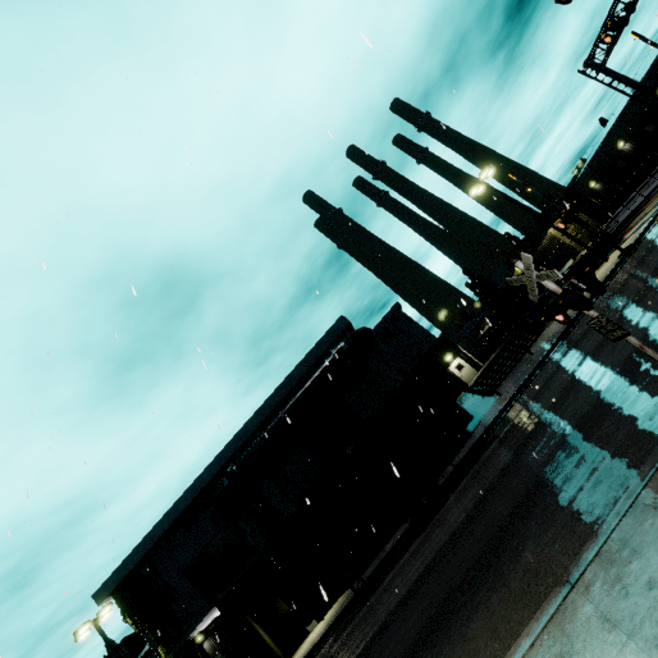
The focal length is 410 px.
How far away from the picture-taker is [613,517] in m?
4.84

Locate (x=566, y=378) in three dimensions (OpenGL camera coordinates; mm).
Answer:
(8219, -1676, -13609)

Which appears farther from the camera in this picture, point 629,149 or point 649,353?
point 629,149

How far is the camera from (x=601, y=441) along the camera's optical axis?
24.7 ft

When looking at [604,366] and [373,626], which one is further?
[373,626]

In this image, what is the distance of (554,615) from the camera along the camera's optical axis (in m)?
4.61

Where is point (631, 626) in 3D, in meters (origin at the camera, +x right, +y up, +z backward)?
(2.68, -2.61, -3.51)

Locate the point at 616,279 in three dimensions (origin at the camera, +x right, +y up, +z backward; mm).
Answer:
(13949, 2400, -18818)

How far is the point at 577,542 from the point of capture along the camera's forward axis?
5.81 m

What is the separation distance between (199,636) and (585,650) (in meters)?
37.5

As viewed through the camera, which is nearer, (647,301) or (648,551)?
(648,551)

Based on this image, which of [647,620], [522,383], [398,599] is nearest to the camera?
[647,620]

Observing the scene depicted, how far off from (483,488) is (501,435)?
168 inches

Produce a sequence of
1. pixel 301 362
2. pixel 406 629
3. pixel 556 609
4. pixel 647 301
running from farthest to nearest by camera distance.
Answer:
pixel 301 362, pixel 647 301, pixel 406 629, pixel 556 609

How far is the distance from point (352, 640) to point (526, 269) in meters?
14.6

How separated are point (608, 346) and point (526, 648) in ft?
32.4

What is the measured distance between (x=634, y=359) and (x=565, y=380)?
4737 mm

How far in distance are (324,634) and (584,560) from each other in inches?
716

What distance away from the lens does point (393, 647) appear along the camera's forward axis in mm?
9910

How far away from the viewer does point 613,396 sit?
8537 millimetres

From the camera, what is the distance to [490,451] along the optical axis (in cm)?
1629

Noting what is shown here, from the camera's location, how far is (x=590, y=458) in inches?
290

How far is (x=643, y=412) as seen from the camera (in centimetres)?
677
